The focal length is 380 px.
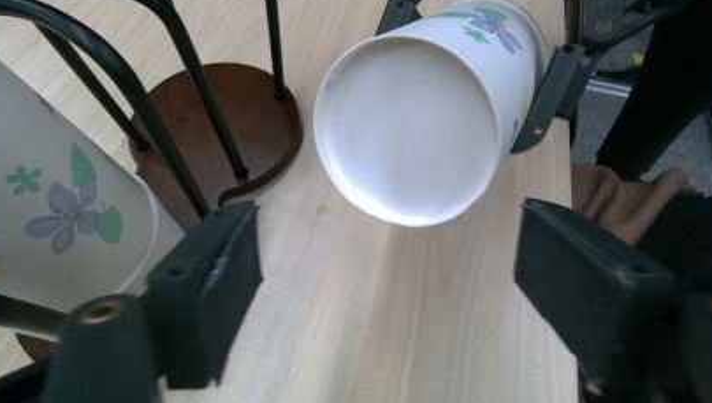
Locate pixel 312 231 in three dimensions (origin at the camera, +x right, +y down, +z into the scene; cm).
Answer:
(-2.5, 1.7, 22.1)

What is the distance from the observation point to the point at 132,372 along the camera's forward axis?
0.048 meters

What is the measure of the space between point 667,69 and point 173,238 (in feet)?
1.417

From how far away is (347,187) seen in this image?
0.373ft

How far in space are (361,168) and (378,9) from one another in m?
0.267

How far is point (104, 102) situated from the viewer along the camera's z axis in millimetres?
192

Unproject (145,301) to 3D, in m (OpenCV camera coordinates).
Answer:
(-0.035, 0.017, 0.063)

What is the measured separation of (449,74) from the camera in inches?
3.57

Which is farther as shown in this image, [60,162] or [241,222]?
[60,162]

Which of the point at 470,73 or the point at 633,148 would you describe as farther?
the point at 633,148

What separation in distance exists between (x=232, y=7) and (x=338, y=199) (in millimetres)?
205

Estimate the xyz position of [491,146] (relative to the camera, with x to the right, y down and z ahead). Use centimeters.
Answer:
(3.3, -1.3, 9.3)

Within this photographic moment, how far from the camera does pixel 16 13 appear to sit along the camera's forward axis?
111 millimetres

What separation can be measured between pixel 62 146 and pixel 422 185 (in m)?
0.105

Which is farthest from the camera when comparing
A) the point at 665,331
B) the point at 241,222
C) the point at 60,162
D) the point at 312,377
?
the point at 312,377

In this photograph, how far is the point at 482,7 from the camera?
0.129 meters

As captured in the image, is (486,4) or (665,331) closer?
(665,331)

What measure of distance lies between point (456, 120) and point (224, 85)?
8.20 inches

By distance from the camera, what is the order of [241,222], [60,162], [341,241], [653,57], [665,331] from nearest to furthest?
[665,331], [241,222], [60,162], [341,241], [653,57]

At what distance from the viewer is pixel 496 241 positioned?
224mm

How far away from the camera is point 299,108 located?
267mm

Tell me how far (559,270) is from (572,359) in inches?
5.77

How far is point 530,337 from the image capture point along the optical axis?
198 millimetres
